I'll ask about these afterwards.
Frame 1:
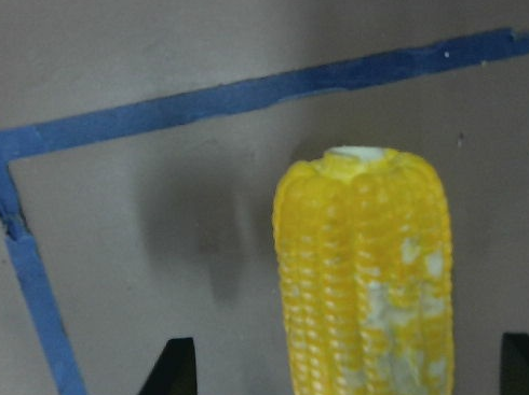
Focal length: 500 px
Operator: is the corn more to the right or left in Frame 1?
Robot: right
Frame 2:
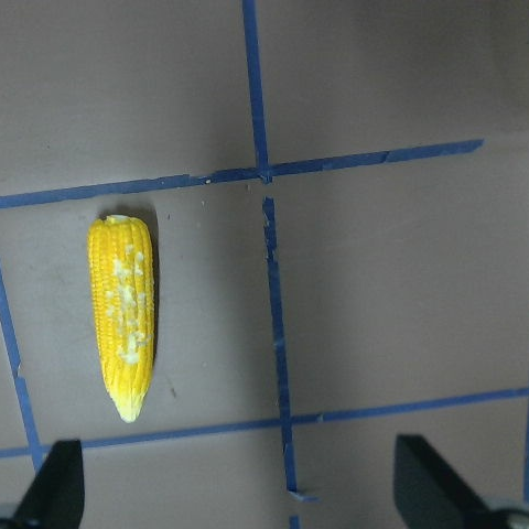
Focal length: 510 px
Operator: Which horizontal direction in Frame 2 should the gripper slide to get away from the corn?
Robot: right
